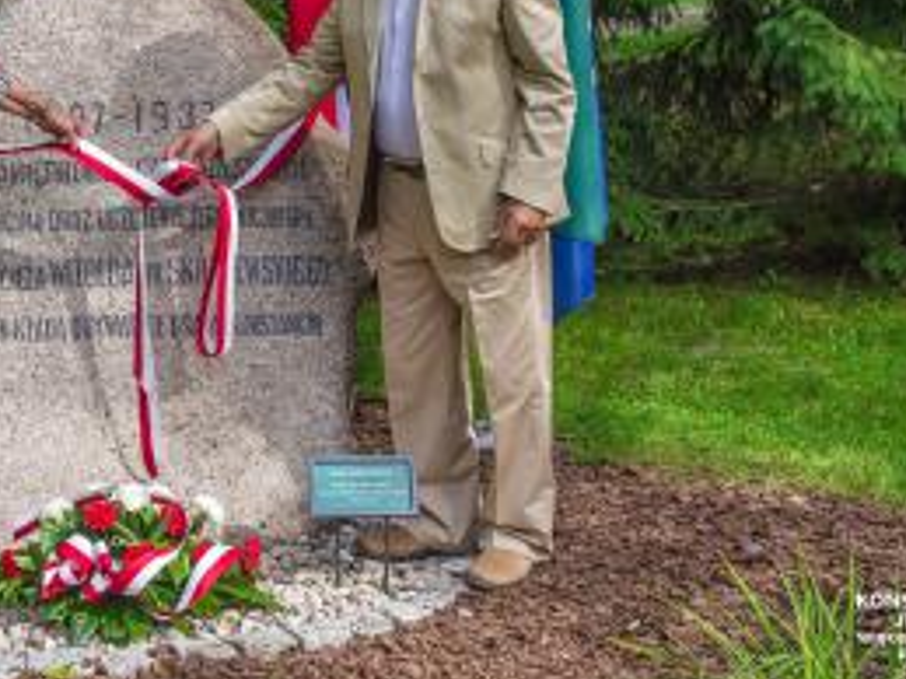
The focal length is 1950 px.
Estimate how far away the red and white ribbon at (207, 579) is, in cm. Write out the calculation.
Endpoints: (232, 546), (175, 611)
Physical span ≈ 20.7 cm
Apparent span = √((232 − 175)² + (611 − 546)²) = 86 px
Depth = focal length × physical span ÷ apparent span = 1950 × 20.7 ÷ 86 = 469.4 cm
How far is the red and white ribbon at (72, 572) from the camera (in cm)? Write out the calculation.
Endpoints: (43, 565), (114, 565)
Physical span ≈ 16.6 cm
Apparent span = 114 − 43 = 71 px
Depth = focal length × physical span ÷ apparent span = 1950 × 16.6 ÷ 71 = 455.9 cm
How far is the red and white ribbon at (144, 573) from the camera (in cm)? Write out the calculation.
Endpoints: (166, 544), (117, 596)
Physical span ≈ 16.8 cm
Apparent span = √((166 − 117)² + (596 − 544)²) = 71 px
Depth = focal length × physical span ÷ apparent span = 1950 × 16.8 ÷ 71 = 461.4 cm
